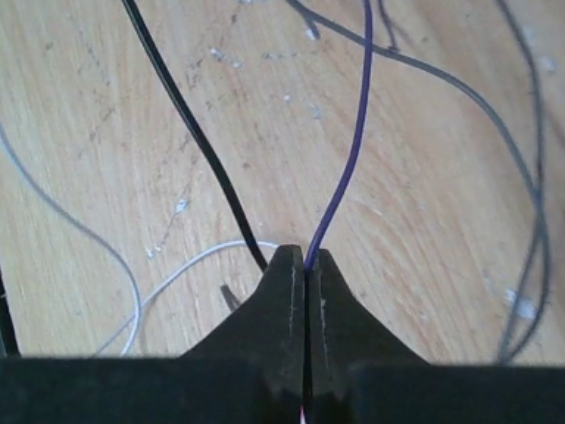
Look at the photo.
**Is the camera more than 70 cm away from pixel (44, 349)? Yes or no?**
no

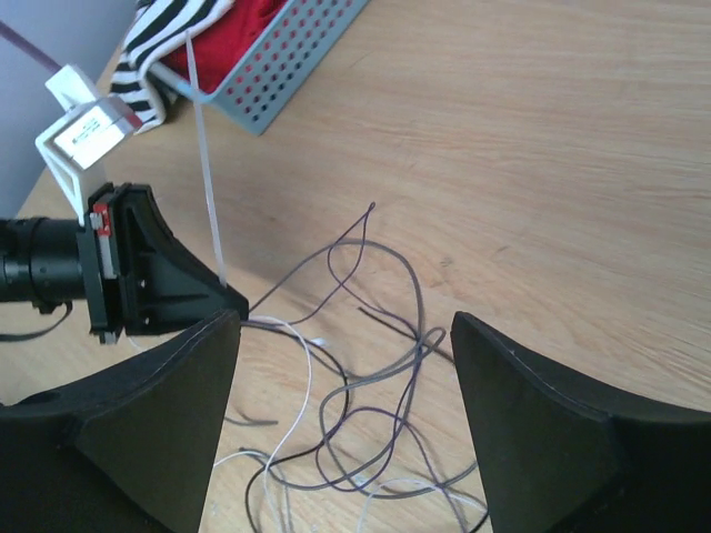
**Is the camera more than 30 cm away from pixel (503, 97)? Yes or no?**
yes

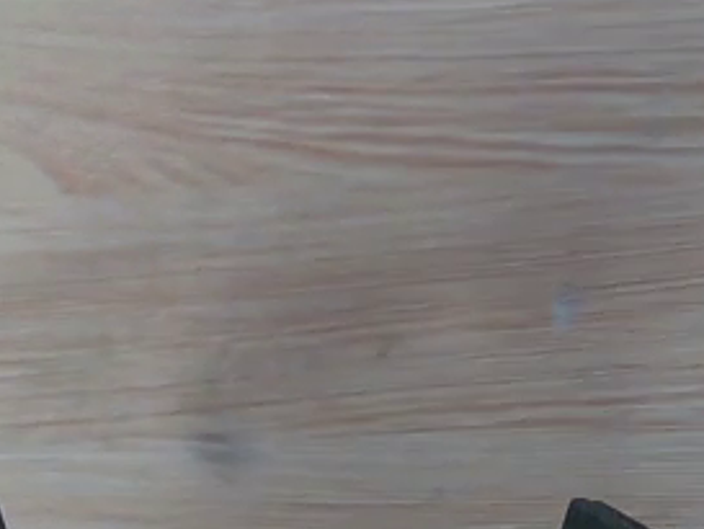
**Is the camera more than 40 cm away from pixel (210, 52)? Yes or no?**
no

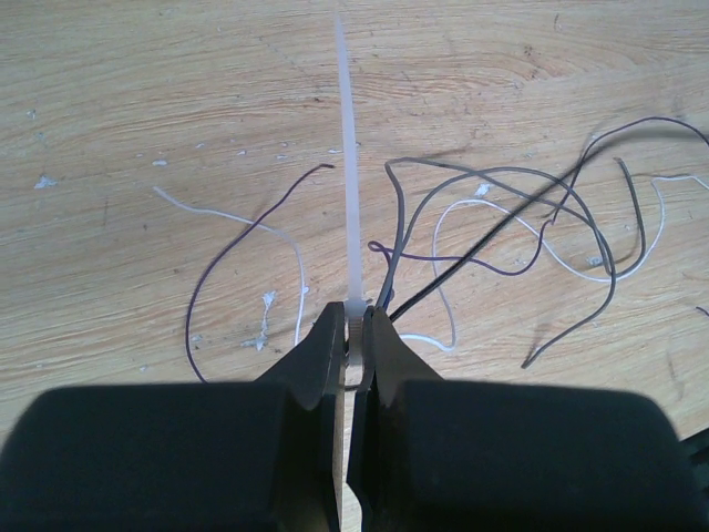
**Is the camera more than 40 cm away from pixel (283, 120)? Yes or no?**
no

